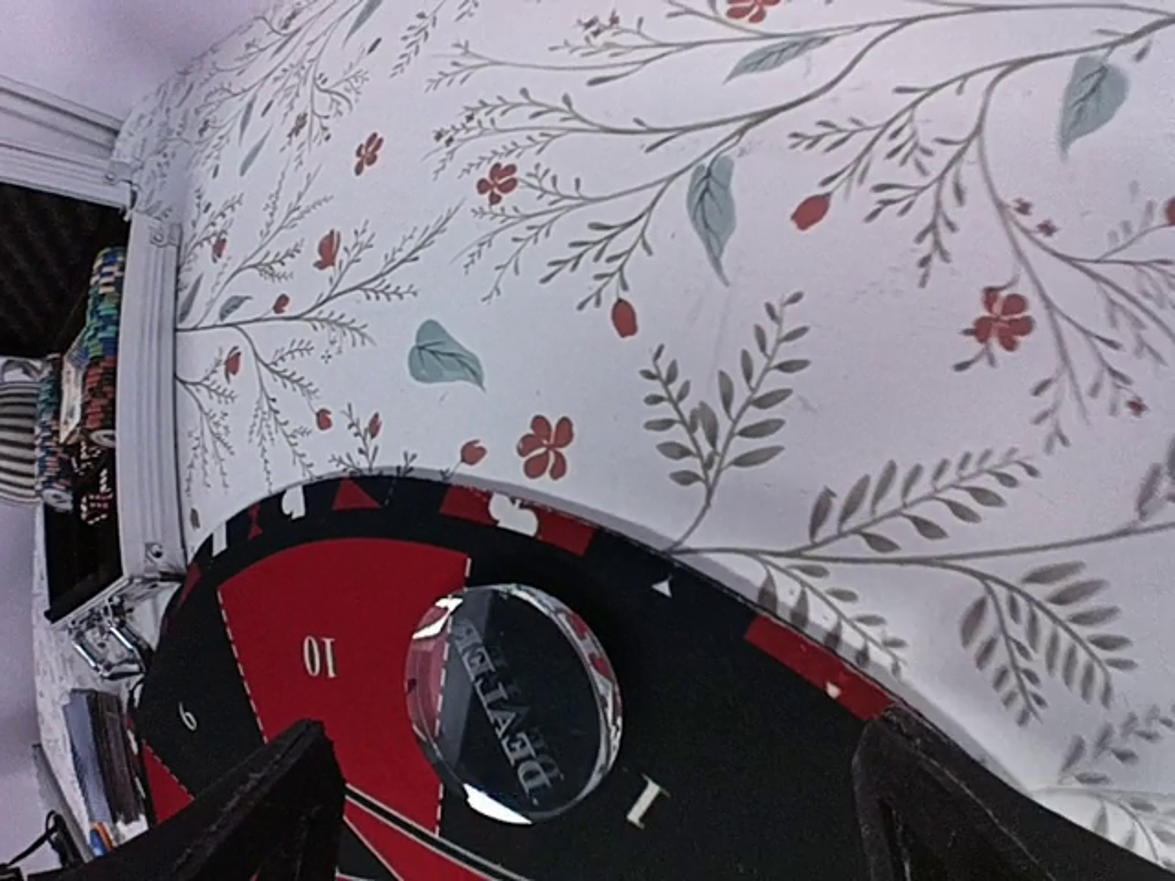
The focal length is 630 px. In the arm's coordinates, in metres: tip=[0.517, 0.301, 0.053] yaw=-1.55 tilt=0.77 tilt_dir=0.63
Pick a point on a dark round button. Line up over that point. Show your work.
Dark round button: at (511, 683)
Going straight down, the gripper lands at: (682, 703)
Error right in the image: about -0.041 m
Error up in the image: about 0.002 m
Image right, in the arm's axes = (cos(yaw), sin(yaw)) = (cos(-1.55), sin(-1.55)) = (0.021, -1.000)
Image up, in the arm's axes = (-sin(yaw), cos(yaw)) = (1.000, 0.021)
Move = error right * image right + error up * image up = -0.041 * (0.021, -1.000) + 0.002 * (1.000, 0.021) = (0.001, 0.041) m
Goal = tip + move = (0.517, 0.301) + (0.001, 0.041) = (0.518, 0.342) m
Length of the move = sqrt(0.001^2 + 0.041^2) = 0.041 m
Lined up to begin with (within 0.02 m)? 0.041 >= 0.02, so no
